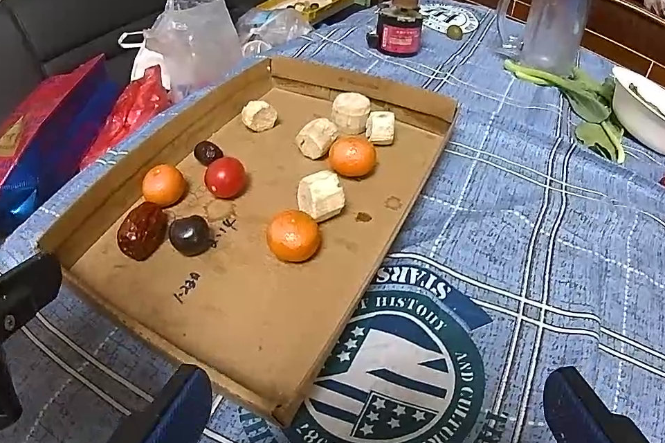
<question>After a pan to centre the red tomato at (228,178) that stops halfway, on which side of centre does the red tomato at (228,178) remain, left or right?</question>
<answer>left</answer>
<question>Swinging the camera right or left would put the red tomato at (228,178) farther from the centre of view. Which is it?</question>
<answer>right</answer>
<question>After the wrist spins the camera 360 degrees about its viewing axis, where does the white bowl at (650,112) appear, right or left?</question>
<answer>right</answer>
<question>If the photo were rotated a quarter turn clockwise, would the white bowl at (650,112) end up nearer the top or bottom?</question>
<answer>bottom</answer>
